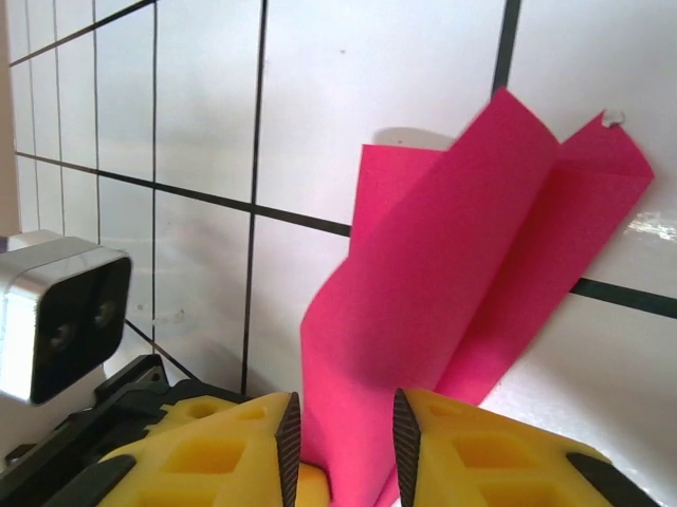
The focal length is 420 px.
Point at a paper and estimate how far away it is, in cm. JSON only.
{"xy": [476, 235], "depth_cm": 9.9}
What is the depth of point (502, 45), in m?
0.100
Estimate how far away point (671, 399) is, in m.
0.084
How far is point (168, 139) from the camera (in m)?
0.226
